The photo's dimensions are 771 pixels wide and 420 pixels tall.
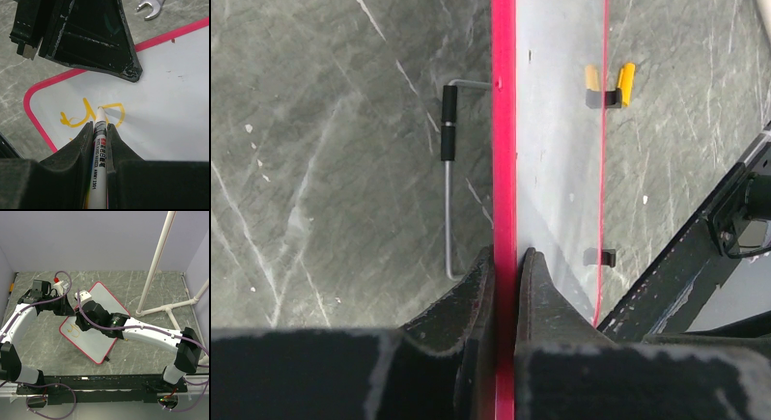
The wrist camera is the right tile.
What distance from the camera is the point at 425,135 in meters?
0.308

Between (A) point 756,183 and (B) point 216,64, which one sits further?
(A) point 756,183

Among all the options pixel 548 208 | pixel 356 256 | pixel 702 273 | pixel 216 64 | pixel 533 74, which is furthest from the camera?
pixel 702 273

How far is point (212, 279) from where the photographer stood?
0.252 meters

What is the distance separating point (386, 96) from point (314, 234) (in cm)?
10.2

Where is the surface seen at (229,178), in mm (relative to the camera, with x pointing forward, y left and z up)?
(250, 147, 18)

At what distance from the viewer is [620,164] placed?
1.385 feet

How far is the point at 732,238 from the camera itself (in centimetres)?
54.3

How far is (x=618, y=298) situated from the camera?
17.48 inches

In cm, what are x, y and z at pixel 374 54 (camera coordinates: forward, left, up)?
(28.3, 7.7, 10.3)

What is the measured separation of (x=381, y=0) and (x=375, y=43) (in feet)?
0.096

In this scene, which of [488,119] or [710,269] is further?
[710,269]

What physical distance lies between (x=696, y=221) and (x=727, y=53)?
221 mm

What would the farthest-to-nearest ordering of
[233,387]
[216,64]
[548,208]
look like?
[216,64] → [548,208] → [233,387]

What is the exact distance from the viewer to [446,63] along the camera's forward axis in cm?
31.0

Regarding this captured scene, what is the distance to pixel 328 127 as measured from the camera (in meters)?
0.274

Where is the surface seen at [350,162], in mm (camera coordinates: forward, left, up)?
(283, 91, 31)

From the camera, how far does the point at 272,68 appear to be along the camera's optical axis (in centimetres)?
25.5

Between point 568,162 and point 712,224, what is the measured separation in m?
0.393

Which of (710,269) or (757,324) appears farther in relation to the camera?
(710,269)

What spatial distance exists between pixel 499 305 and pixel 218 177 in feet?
0.726

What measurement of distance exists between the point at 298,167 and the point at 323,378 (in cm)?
25.9

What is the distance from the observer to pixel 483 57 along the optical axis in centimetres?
32.6
